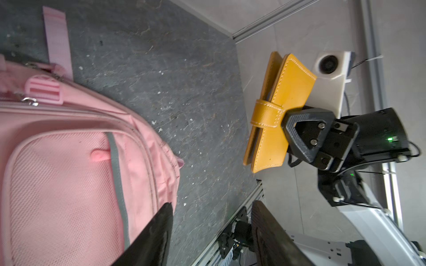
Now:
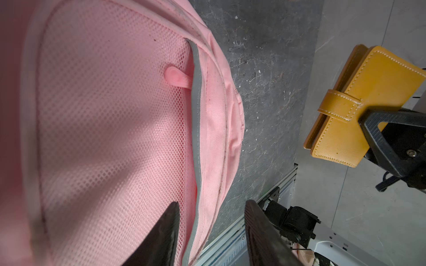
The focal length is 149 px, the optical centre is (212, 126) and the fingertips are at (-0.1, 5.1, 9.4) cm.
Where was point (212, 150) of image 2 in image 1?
[139, 192]
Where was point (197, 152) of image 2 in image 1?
[121, 197]
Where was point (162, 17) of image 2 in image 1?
[83, 128]
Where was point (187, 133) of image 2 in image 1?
[113, 186]
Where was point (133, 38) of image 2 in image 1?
[64, 146]
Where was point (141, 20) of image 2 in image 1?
[69, 136]
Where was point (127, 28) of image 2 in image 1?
[61, 143]
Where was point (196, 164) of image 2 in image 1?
[121, 205]
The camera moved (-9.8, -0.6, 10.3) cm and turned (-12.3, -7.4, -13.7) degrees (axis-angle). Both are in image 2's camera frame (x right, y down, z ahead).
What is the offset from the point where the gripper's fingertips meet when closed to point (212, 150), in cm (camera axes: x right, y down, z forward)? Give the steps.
Match in image 1: (139, 192)
Lens distortion: small
With the camera's turn undone = (139, 192) rotated by (12.3, 7.4, 13.7) degrees = (156, 140)
Shift in x = 156 - 212 = -56 px
Pixels from centre = 156 - 212 = -56 px
Depth = (focal length * move right - pixels from centre * move ahead) / shift = (149 * (-9.8) - (-56) * 10.3) / (-56) = (-1460.2 - (-576.8)) / (-56) = -883.4 / (-56) = 15.8 cm
Right of the camera = (x - centre x) * depth / focal length = (212 - 212) * 15.8 / 149 = 0.0 cm
Down from the camera = (y - centre y) * depth / focal length = (150 - 126) * 15.8 / 149 = 2.5 cm
Offset = (right, down, depth) - fingertips = (0.0, 2.5, 15.8) - (-0.1, 5.1, 9.4) = (0.1, -2.6, 6.4) cm
Between the fingers? no
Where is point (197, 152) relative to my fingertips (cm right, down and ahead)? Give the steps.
Match in image 1: (121, 197)
Lens distortion: small
With the camera's turn undone = (121, 197) rotated by (12.3, 7.4, 13.7) degrees = (141, 140)
Shift in x = 141 - 197 = -56 px
Pixels from centre = 141 - 212 = -71 px
Depth = (focal length * move right - pixels from centre * move ahead) / shift = (149 * (-9.8) - (-71) * 10.3) / (-56) = (-1460.2 - (-731.3)) / (-56) = -728.9 / (-56) = 13.0 cm
Right of the camera ~ -1.3 cm
Down from the camera ~ 2.1 cm
Offset = (right, down, depth) - fingertips = (-1.3, 2.1, 13.0) - (-0.1, 5.1, 9.4) = (-1.2, -3.0, 3.6) cm
Between the fingers? no
